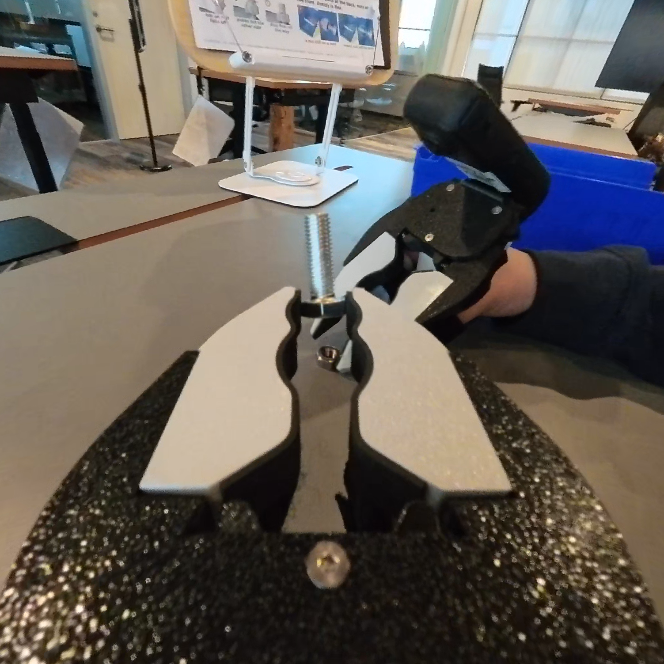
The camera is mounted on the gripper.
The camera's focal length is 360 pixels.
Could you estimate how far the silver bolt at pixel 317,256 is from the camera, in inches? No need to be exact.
5 inches or so.
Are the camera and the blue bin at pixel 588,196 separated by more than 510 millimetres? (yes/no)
no
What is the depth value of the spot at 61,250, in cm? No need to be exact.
Close to 34 centimetres.
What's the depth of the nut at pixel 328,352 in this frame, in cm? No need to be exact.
Maybe 26 centimetres.
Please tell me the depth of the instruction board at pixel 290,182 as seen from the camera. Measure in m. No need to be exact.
Roughly 0.56 metres.
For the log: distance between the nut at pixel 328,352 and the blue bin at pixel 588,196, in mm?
Roughly 310 millimetres.
